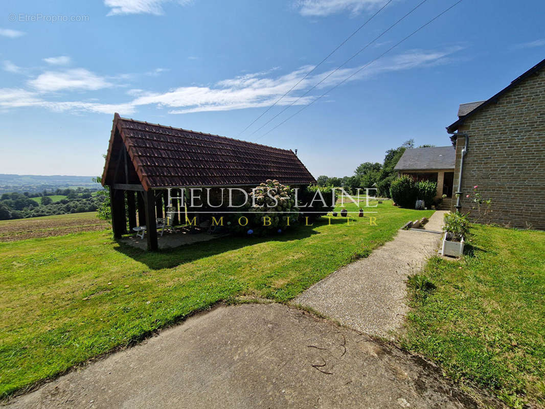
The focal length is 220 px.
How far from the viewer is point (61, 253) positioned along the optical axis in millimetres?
6938

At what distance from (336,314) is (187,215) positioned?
30.6ft

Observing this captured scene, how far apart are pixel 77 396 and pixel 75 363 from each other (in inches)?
22.0

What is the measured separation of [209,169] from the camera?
8852mm

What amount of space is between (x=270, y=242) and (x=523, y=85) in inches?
484

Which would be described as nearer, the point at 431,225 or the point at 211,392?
the point at 211,392

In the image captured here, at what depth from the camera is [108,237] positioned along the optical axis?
9352mm

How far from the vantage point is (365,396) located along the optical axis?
224cm

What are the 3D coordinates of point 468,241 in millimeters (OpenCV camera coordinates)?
(6543, 1240, 7438)

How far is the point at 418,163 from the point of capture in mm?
22391

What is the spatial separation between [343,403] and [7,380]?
3597 millimetres

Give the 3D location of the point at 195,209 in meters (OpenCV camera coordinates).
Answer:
(-3.72, 0.26, 10.73)

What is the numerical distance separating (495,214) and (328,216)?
25.7 ft

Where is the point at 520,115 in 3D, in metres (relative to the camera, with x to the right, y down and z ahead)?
(10.48, -3.77, 9.38)

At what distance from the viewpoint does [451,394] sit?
2250 mm

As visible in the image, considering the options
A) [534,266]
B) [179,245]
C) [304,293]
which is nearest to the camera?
[304,293]

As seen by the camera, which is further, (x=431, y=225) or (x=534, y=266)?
(x=431, y=225)

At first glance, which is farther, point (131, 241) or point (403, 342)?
point (131, 241)

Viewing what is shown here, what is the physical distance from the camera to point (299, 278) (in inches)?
196

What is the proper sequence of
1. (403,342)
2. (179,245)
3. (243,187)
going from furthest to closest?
1. (243,187)
2. (179,245)
3. (403,342)

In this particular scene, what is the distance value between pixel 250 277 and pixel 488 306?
4368 mm

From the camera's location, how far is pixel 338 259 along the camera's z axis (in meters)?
6.13

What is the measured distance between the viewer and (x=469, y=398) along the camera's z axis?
87.0 inches
